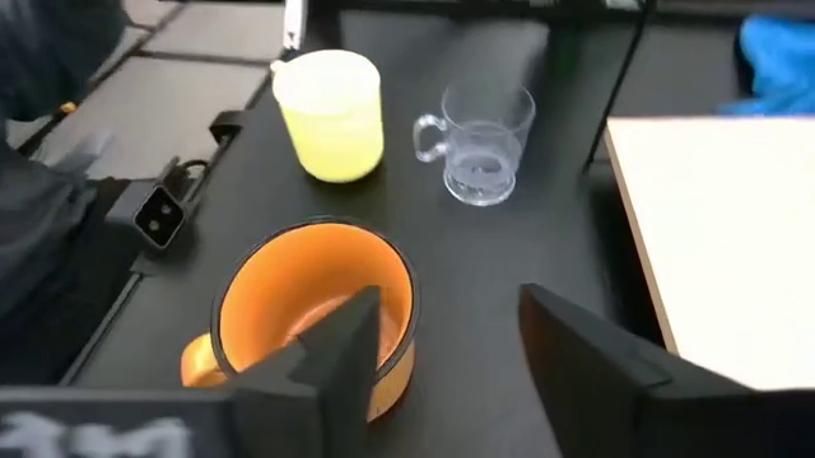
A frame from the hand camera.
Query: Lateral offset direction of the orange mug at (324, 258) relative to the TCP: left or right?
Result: Left
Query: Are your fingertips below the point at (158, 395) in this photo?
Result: No
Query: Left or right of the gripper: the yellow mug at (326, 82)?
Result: Left
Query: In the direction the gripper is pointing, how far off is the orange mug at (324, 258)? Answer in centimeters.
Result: Approx. 14.6 centimeters
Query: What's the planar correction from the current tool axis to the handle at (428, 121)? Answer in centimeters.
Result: 0.3 centimeters right, then 2.2 centimeters up
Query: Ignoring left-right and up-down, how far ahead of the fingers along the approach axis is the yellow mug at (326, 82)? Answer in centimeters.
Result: Approx. 26.7 centimeters
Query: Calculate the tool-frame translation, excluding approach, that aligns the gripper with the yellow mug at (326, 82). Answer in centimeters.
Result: 8.0 centimeters left, then 5.1 centimeters up
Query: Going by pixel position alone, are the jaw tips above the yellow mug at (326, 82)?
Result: No
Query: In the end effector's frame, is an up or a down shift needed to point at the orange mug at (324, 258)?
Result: Down
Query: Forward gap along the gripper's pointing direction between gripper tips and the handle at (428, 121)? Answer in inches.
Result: Approx. 9.3 inches
